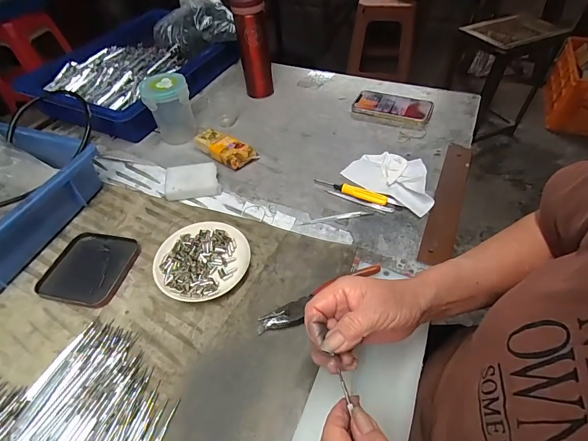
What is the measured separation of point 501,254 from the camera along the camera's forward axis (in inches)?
12.58

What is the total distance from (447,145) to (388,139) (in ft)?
0.32

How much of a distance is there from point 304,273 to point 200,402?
18.0 centimetres

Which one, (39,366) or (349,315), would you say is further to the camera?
(39,366)

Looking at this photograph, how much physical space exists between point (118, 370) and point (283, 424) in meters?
0.18

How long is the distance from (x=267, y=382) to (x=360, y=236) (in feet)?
0.72

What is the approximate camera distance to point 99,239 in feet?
1.54

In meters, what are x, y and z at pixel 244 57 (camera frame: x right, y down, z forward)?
(-0.097, -0.316, 0.648)

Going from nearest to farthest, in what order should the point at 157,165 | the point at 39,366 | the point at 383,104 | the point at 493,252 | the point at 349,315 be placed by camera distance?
the point at 349,315, the point at 493,252, the point at 39,366, the point at 157,165, the point at 383,104

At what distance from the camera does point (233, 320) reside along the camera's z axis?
1.267 feet

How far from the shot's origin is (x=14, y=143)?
521mm

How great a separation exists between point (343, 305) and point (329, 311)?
1.3 centimetres

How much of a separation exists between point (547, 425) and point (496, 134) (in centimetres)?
153.4

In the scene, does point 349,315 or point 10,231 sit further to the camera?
point 10,231

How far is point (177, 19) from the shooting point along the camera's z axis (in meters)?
0.72

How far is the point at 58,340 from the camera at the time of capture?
14.98 inches

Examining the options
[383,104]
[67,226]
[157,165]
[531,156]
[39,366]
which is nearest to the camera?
[39,366]

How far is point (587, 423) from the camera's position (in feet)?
0.56

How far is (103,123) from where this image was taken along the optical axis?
58.8 centimetres

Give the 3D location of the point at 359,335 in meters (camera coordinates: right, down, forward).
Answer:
(0.052, 0.091, 0.264)

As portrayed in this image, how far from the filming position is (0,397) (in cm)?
33.7

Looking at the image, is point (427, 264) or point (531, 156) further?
point (531, 156)

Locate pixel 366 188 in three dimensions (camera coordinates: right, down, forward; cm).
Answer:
(11.1, -5.0, 51.5)
